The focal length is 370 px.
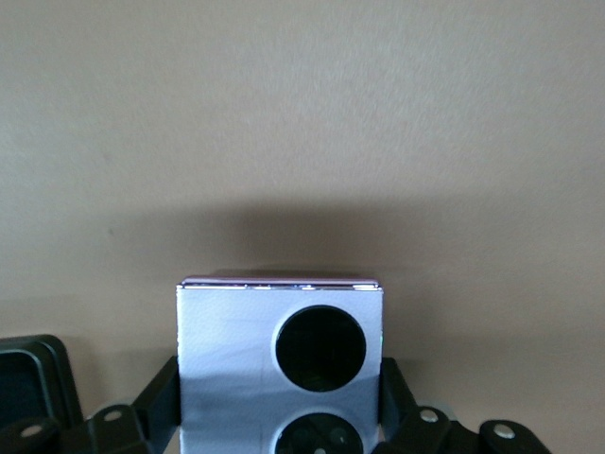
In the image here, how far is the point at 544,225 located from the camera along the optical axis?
0.147 meters

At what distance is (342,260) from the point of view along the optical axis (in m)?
0.155

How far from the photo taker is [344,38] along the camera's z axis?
0.140 metres

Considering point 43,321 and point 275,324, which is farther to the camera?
point 43,321

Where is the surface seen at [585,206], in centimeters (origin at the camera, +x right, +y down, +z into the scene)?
(11.2, -1.0, 14.5)

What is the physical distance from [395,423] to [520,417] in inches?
3.27

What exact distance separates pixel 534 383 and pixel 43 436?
0.597 feet

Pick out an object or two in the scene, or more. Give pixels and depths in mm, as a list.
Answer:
- lilac phone [236, 351]: 127 mm

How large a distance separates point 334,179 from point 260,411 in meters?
0.092

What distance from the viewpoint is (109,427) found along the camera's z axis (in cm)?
10.3

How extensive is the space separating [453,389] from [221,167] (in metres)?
0.139

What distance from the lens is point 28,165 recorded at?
0.156 metres

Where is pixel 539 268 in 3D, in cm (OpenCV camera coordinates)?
(9.7, 1.5, 15.0)

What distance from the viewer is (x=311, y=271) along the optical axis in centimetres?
15.7

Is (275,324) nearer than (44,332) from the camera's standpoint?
Yes

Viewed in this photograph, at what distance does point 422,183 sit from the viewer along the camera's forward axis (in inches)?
5.82

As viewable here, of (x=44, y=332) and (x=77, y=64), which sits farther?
(x=44, y=332)

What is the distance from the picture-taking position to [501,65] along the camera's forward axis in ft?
0.455
